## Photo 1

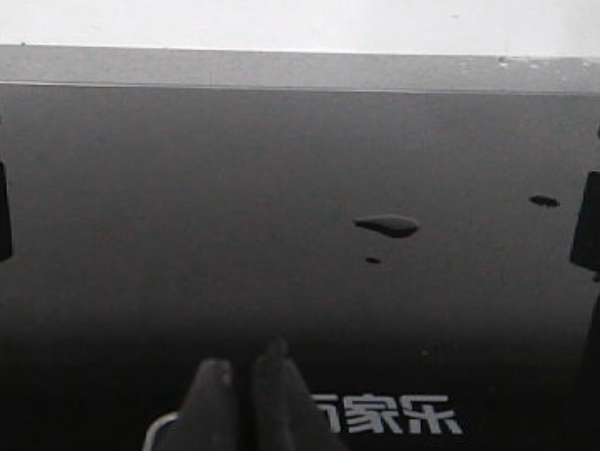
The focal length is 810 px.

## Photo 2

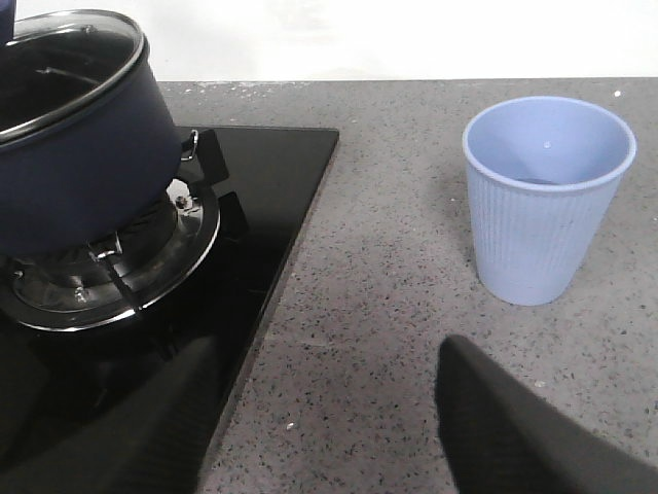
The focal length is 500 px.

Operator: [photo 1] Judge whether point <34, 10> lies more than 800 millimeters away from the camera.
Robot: no
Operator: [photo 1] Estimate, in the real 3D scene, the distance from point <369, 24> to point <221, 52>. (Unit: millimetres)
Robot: approx. 101 millimeters
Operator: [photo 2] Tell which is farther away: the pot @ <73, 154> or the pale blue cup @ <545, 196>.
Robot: the pot
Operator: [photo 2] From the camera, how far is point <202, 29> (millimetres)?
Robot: approx. 547 millimeters
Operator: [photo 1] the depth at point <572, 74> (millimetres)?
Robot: approx. 538 millimeters
